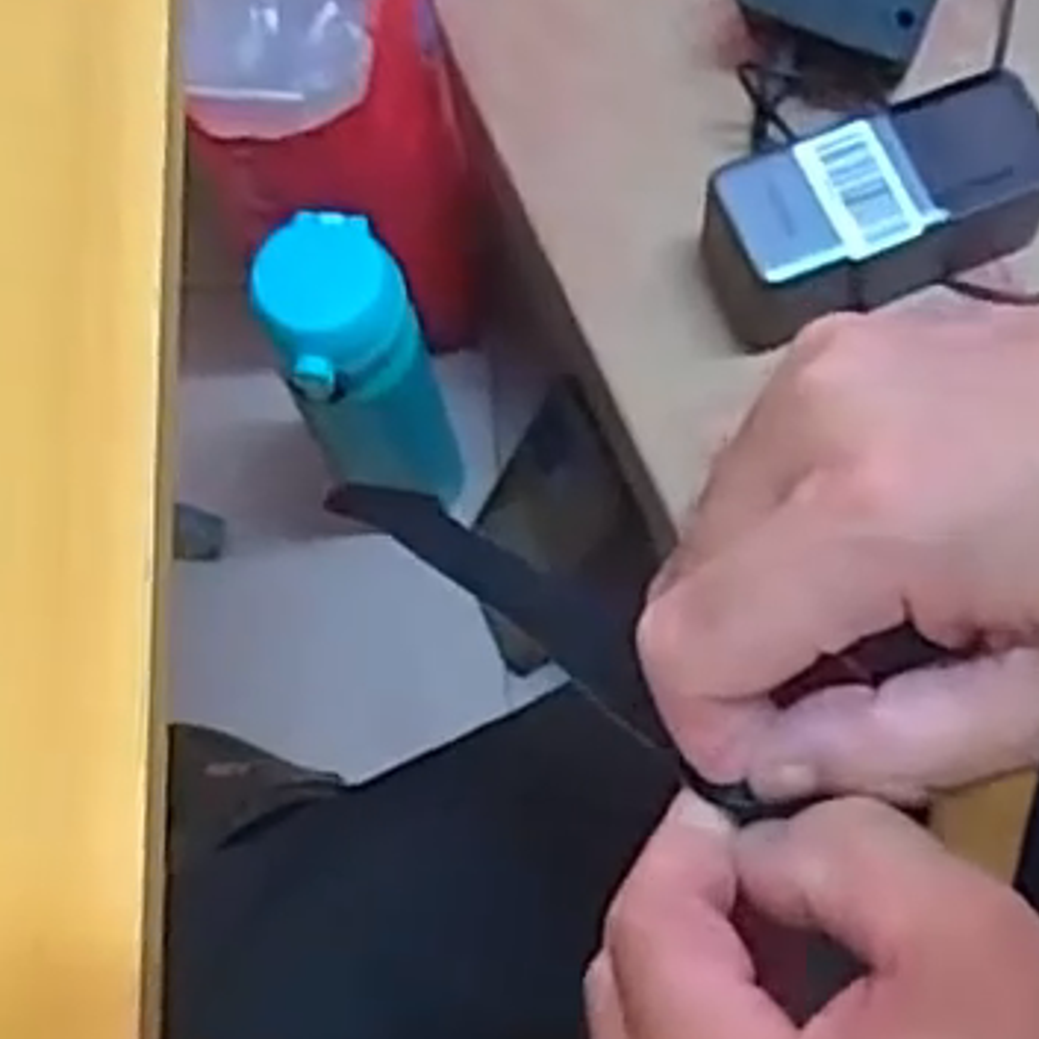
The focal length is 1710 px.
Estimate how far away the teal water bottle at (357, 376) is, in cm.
79.3
